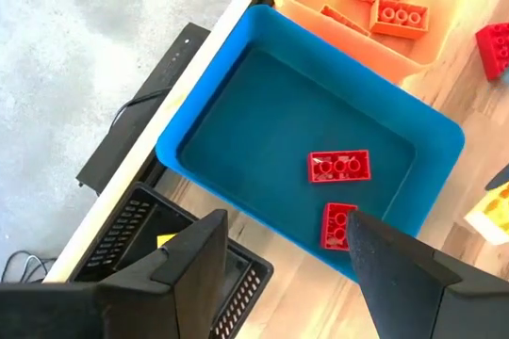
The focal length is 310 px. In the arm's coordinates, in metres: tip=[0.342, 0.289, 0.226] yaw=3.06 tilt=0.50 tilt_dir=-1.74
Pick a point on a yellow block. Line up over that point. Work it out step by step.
Yellow block: at (504, 210)
Spot straight below the gripper: (266, 220)
Offset right in the picture ≈ 0.208 m
Offset up in the picture ≈ 0.007 m
Picture right, in the arm's axes = (cos(yaw), sin(yaw)) = (cos(3.06), sin(3.06)) = (-0.997, 0.082)
Picture up, in the arm's axes = (-sin(yaw), cos(yaw)) = (-0.082, -0.997)
Move = offset right × picture right + offset up × picture up = 0.208 × (-0.997, 0.082) + 0.007 × (-0.082, -0.997) = (-0.208, 0.010) m
New position = tip + move = (0.342, 0.289) + (-0.208, 0.010) = (0.134, 0.299) m
Length of the move = √((-0.208)² + 0.010²) = 0.208 m
Lined up already (within 0.02 m)? 0.208 ≥ 0.02, so no
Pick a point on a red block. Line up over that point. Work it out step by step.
Red block: at (496, 39)
Spot straight below the gripper: (266, 220)
Offset right in the picture ≈ 0.279 m
Offset up in the picture ≈ 0.214 m
Picture right, in the arm's axes = (cos(yaw), sin(yaw)) = (cos(3.06), sin(3.06)) = (-0.997, 0.082)
Picture up, in the arm's axes = (-sin(yaw), cos(yaw)) = (-0.082, -0.997)
Move = offset right × picture right + offset up × picture up = 0.279 × (-0.997, 0.082) + 0.214 × (-0.082, -0.997) = (-0.296, -0.190) m
New position = tip + move = (0.342, 0.289) + (-0.296, -0.190) = (0.046, 0.099) m
Length of the move = √((-0.296)² + (-0.190)²) = 0.352 m
Lined up already (within 0.02 m)? 0.352 ≥ 0.02, so no
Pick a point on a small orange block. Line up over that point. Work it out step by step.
Small orange block: at (398, 19)
Spot straight below the gripper: (266, 220)
Offset right in the picture ≈ 0.159 m
Offset up in the picture ≈ 0.237 m
Picture right, in the arm's axes = (cos(yaw), sin(yaw)) = (cos(3.06), sin(3.06)) = (-0.997, 0.082)
Picture up, in the arm's axes = (-sin(yaw), cos(yaw)) = (-0.082, -0.997)
Move = offset right × picture right + offset up × picture up = 0.159 × (-0.997, 0.082) + 0.237 × (-0.082, -0.997) = (-0.178, -0.223) m
New position = tip + move = (0.342, 0.289) + (-0.178, -0.223) = (0.164, 0.066) m
Length of the move = √((-0.178)² + (-0.223)²) = 0.285 m
Lined up already (within 0.02 m)? 0.285 ≥ 0.02, so no
